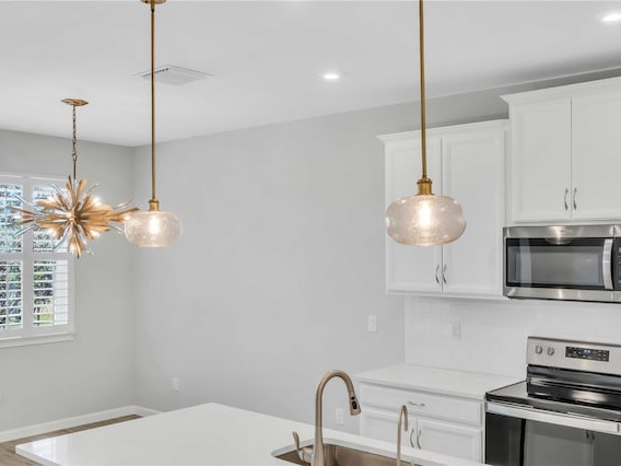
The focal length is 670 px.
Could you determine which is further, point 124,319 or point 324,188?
point 124,319

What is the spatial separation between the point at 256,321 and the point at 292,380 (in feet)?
1.88

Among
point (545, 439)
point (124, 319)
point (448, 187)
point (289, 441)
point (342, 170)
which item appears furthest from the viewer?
point (124, 319)

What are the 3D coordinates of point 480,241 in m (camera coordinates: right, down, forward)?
(0.95, 0.05, 3.77)

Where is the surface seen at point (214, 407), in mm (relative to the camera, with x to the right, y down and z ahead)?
(-447, 815, 3146)

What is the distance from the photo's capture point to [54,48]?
324 centimetres

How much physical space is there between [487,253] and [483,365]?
76 centimetres

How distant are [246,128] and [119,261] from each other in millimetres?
1938

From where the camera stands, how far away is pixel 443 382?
378 centimetres

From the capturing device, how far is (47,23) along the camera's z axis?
288cm

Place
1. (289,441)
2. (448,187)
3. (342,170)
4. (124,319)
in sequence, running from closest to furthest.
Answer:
(289,441) < (448,187) < (342,170) < (124,319)

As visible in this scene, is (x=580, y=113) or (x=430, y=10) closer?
(x=430, y=10)

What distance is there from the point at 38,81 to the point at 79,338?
283cm

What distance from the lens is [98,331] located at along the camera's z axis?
20.2 feet

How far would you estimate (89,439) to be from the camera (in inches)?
104

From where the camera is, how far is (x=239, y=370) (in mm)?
5449

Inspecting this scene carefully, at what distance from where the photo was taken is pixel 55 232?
174 inches

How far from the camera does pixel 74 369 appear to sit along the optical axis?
19.6ft

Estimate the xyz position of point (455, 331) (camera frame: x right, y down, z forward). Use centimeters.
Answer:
(90, 61, 419)

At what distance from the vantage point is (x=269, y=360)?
17.2 feet

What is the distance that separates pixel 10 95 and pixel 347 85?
6.98 ft

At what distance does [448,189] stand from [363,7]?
4.78 ft

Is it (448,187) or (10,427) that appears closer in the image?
(448,187)
